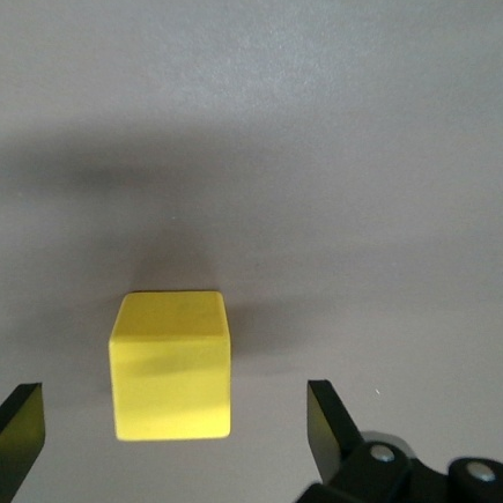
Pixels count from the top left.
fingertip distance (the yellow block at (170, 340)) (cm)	2
